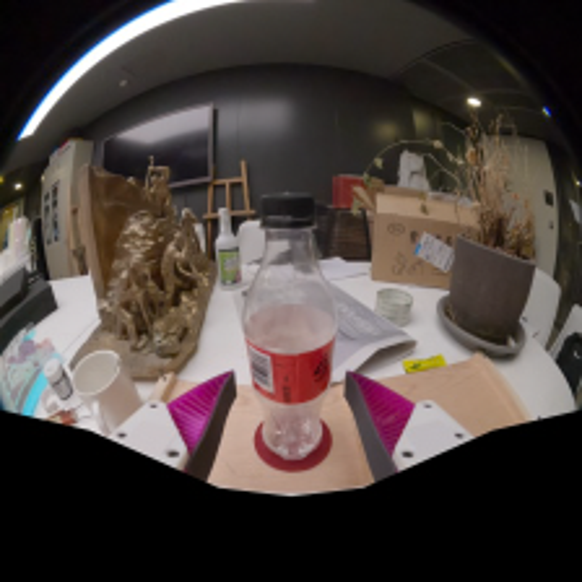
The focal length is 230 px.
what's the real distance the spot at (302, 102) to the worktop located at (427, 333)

I'd say 240.6 cm.

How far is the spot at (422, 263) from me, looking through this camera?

That's 60.7 cm.

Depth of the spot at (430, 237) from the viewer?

It's about 56.7 cm away.

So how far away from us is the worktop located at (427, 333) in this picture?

The camera is 40.5 cm from the worktop located at (427, 333).

